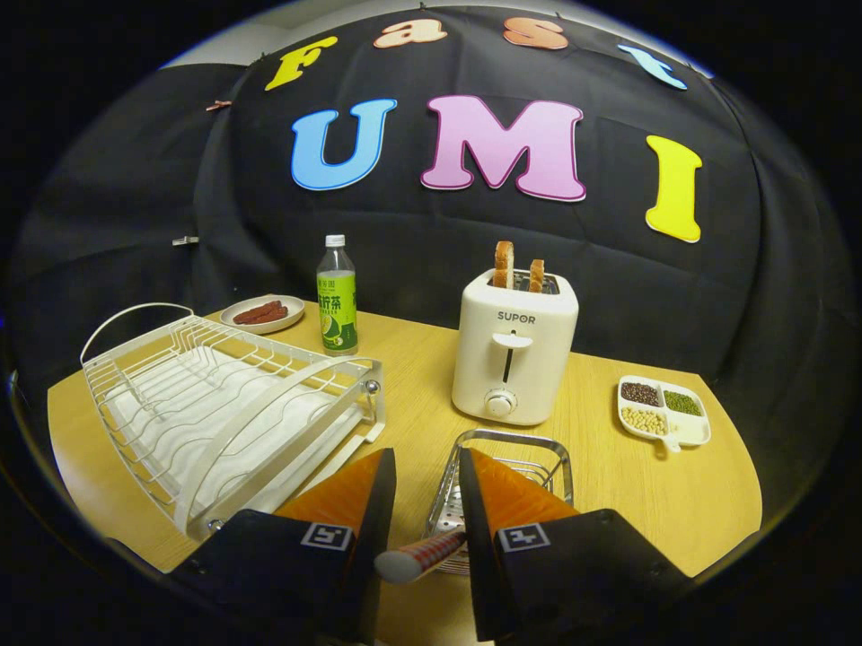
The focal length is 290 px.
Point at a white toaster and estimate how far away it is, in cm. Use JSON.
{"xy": [518, 321], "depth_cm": 25.7}
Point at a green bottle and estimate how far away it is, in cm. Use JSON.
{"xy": [334, 270], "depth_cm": 39.0}
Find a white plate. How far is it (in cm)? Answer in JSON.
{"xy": [290, 301], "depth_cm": 62.2}
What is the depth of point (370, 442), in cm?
27.4
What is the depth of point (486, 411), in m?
0.301
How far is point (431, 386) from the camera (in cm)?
38.6
